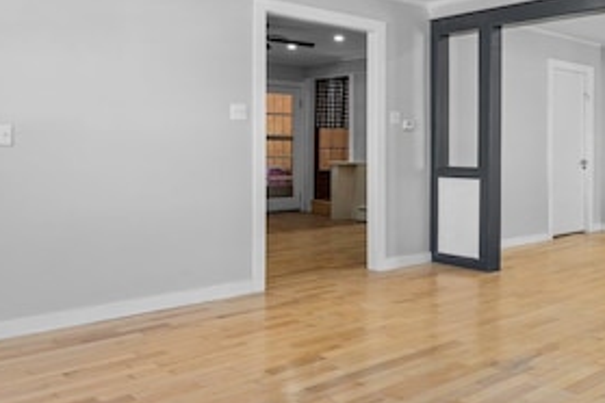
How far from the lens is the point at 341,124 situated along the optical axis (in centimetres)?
1075

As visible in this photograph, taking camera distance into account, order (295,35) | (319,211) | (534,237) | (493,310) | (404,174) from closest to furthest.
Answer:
1. (493,310)
2. (404,174)
3. (534,237)
4. (295,35)
5. (319,211)

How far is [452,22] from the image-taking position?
229 inches

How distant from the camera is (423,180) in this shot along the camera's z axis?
6042 mm

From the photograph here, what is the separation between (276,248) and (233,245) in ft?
8.13

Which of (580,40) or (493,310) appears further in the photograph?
(580,40)

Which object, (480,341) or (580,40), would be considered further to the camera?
(580,40)

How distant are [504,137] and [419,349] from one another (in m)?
4.02

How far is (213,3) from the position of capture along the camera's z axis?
15.7ft

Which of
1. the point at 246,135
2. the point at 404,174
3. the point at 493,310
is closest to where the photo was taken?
the point at 493,310

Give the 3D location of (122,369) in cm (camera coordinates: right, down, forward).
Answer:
(-85, 84, 346)

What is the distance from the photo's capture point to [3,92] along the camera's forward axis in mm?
4113

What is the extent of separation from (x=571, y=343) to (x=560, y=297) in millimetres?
1162

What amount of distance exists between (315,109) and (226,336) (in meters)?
7.73

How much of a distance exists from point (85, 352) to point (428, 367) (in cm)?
189

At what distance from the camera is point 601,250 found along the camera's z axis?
6.41m

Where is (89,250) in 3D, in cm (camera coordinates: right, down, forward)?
(-128, 31, 440)

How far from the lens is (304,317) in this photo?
427 centimetres

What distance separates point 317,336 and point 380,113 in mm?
2608

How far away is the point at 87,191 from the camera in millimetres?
4379

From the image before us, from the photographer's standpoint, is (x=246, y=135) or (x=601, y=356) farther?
(x=246, y=135)

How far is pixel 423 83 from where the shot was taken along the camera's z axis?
6.02 metres

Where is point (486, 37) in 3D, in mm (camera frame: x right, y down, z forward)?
(1681, -1502, 5451)
